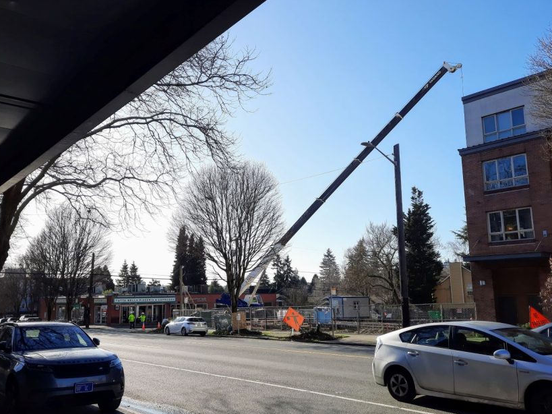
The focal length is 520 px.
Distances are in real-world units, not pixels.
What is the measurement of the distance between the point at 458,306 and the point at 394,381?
21.4 meters

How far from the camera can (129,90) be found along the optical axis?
466 cm

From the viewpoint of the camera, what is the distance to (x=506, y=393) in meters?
7.88

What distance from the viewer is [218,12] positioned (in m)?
3.59

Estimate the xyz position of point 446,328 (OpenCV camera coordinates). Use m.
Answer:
(2.92, 2.08, 9.07)

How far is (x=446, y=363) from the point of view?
862 cm

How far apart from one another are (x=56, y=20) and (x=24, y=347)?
6.73 metres

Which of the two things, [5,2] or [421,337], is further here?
[421,337]

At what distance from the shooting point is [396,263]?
57.8 m

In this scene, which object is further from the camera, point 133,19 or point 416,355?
point 416,355

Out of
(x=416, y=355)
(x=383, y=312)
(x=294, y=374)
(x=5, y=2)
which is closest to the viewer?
(x=5, y=2)

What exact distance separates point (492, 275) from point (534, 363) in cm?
2370

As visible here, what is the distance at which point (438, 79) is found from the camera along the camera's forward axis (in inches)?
1740

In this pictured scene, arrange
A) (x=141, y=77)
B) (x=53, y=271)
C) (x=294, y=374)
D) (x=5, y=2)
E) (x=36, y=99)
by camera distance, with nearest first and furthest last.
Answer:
1. (x=5, y=2)
2. (x=141, y=77)
3. (x=36, y=99)
4. (x=294, y=374)
5. (x=53, y=271)

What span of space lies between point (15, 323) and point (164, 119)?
6059 millimetres

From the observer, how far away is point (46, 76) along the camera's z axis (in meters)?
4.91

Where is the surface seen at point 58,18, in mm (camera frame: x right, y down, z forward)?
(-1679, -1456, 3959)

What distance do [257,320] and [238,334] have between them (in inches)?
189

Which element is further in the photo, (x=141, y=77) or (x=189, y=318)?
(x=189, y=318)

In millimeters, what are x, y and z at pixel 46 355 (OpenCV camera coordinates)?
(-3777, 2439, 8344)

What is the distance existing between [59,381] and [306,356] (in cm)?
1098

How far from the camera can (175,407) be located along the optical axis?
931cm

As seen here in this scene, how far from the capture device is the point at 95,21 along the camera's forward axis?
13.3ft
